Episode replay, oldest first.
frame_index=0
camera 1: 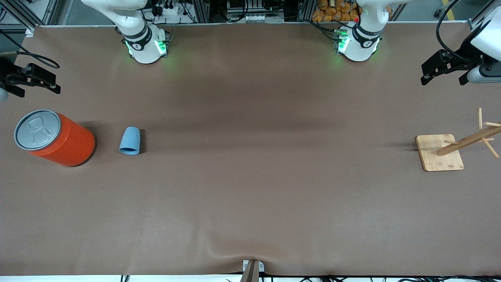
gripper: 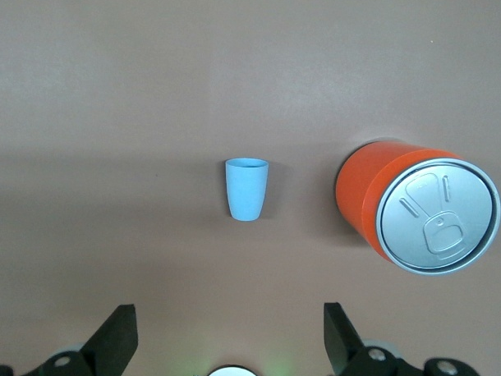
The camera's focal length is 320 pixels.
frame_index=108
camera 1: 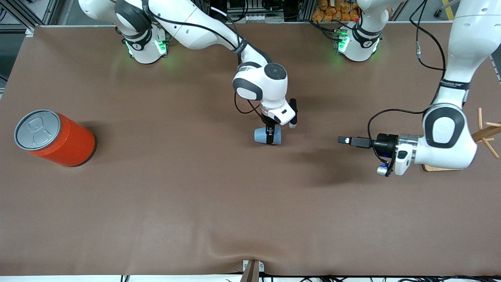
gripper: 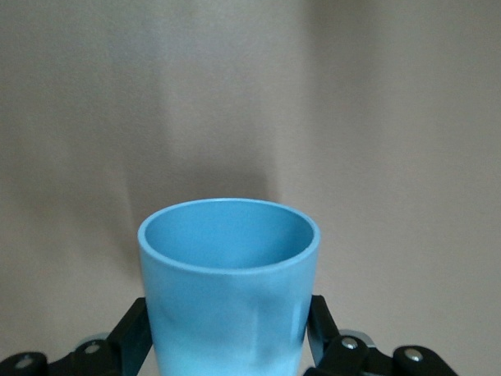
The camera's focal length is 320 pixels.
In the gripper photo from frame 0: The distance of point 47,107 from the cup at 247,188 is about 41.6 cm.
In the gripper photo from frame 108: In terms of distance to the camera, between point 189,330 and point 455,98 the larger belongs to point 455,98.
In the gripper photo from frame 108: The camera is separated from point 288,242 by 16.5 cm.
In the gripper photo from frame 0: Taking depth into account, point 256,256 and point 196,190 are 18.5 cm apart.
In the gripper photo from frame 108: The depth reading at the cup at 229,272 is 10.9 cm.
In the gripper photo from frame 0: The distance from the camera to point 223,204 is 63.7 cm.
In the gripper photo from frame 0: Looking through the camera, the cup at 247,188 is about 56.2 cm away.
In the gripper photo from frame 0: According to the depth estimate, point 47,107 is 60.7 cm from the camera.
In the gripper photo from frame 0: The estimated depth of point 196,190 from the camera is 63.3 cm.
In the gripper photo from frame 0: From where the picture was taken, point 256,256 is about 65.9 cm away.
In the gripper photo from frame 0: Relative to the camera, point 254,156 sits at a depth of 61.3 cm.
